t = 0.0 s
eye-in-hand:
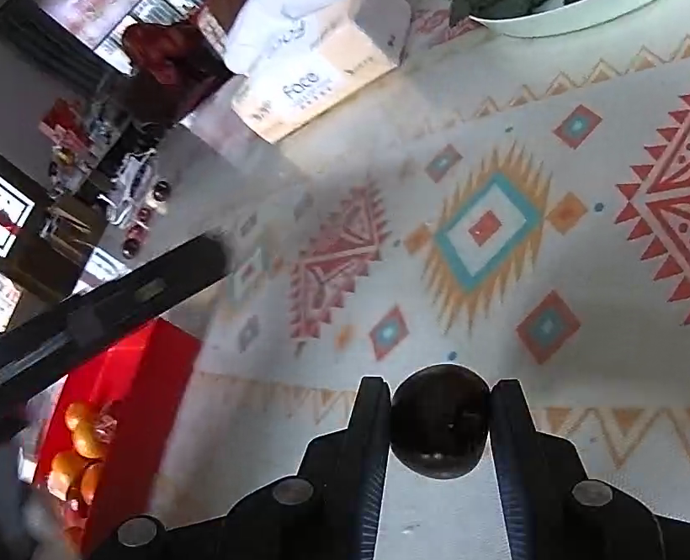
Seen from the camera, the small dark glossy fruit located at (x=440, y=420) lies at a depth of 11.4 centimetres.
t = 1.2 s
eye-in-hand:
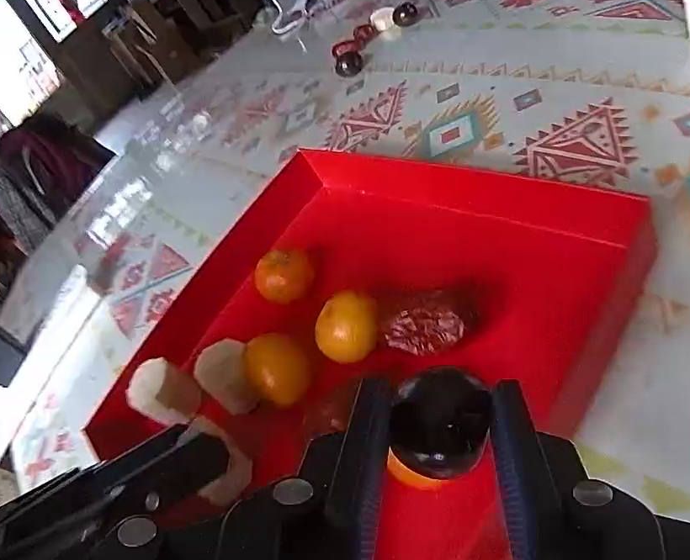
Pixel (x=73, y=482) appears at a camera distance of 18.9 centimetres.
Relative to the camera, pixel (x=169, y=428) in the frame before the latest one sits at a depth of 30.9 centimetres.
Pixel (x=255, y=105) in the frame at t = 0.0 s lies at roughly 39.3 centimetres from the camera.
